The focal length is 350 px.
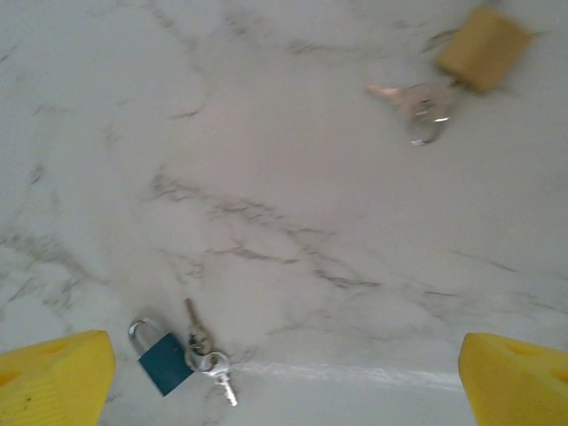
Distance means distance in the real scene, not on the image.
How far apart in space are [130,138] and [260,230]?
8.7 cm

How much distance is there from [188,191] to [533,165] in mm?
154

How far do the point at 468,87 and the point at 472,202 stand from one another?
4.6cm

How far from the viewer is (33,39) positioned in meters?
0.199

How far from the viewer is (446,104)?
141mm

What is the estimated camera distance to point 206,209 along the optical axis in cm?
17.7

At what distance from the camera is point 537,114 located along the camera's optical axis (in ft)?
0.441

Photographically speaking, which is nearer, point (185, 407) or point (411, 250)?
point (411, 250)

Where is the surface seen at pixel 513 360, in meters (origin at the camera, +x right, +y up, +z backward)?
(0.049, -0.031, -0.074)

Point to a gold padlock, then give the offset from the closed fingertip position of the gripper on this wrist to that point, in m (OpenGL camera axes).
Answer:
(484, 37), offset (0.074, 0.102, -0.035)

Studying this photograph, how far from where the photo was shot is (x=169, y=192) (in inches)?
7.18

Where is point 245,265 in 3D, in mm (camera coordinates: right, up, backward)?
(-19, -25, -174)

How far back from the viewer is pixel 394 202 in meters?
0.152

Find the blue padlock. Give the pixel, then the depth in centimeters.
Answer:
[163, 360], 17.9 centimeters

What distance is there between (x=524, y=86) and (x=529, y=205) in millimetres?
47

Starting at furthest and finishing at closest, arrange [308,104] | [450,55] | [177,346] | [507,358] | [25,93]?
[25,93]
[177,346]
[308,104]
[450,55]
[507,358]

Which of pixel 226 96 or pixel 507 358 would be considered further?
pixel 226 96

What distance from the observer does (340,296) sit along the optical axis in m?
0.162

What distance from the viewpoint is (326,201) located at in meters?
0.160
